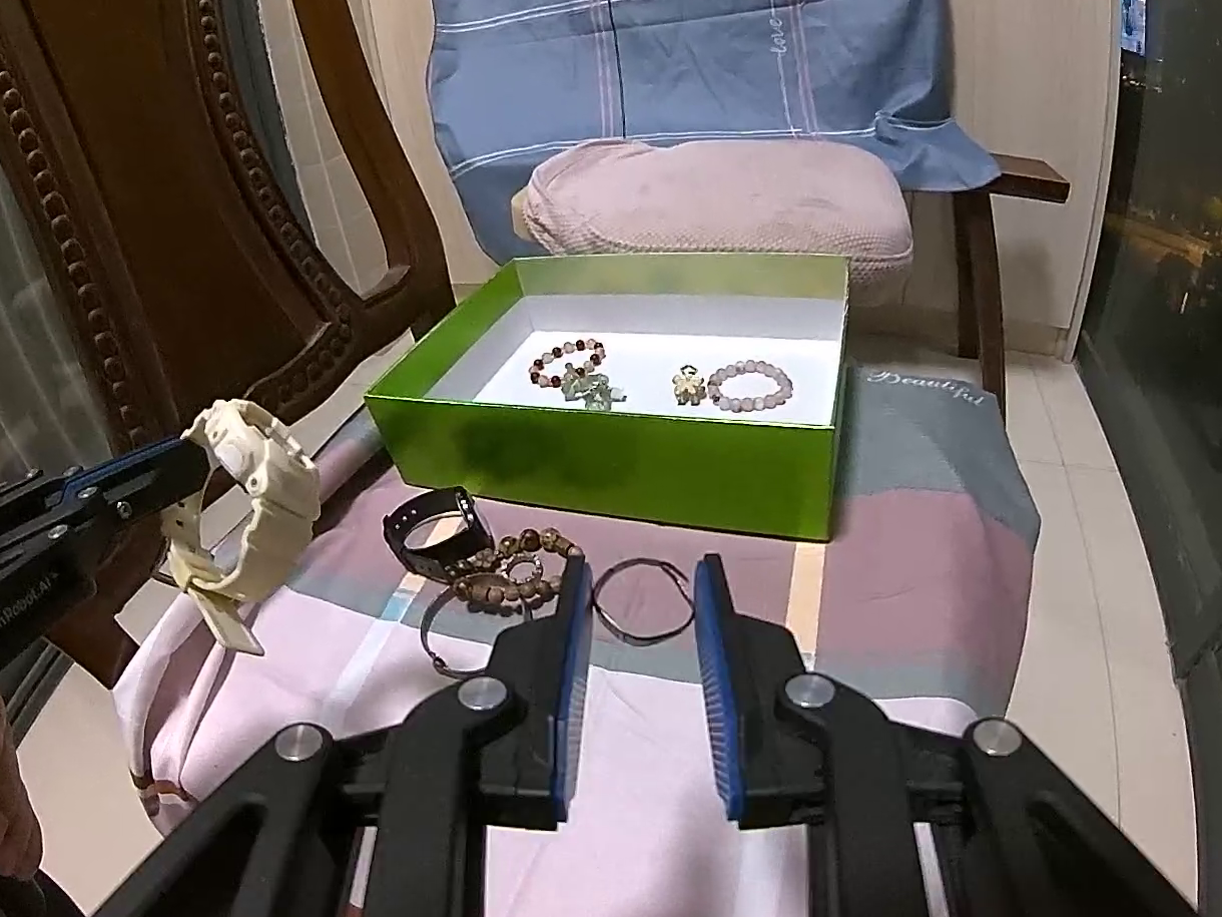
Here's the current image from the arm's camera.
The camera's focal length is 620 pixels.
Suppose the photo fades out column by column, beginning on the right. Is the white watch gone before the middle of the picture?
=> No.
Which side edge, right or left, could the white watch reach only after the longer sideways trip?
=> Right.
